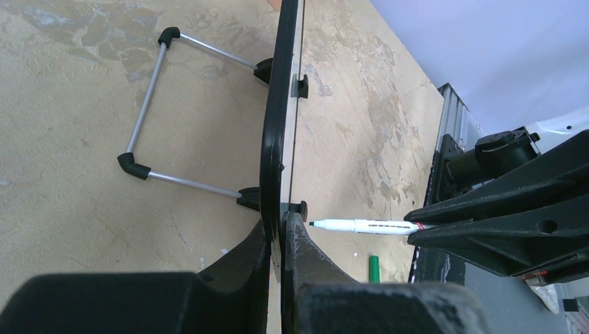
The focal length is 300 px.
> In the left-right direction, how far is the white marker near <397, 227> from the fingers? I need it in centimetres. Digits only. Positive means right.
+8
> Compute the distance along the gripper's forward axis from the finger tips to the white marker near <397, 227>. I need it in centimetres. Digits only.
3
